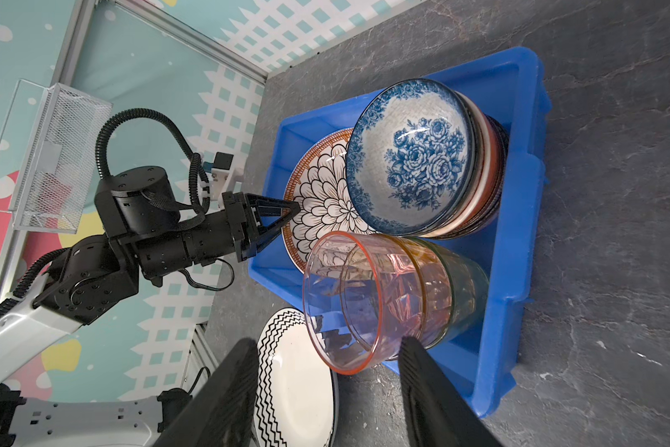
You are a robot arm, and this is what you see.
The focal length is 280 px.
Camera stays still; the blue plastic bin at 500,81 moves. Right or left to be horizontally centred?
left
Left or right: which lateral move takes the gripper toward the white zigzag-rimmed plate at 297,383?
left
If the white zigzag-rimmed plate at 297,383 stays put, does the blue plastic bin at 500,81 need a nudge closer to the camera or farther from the camera to meet it?
farther
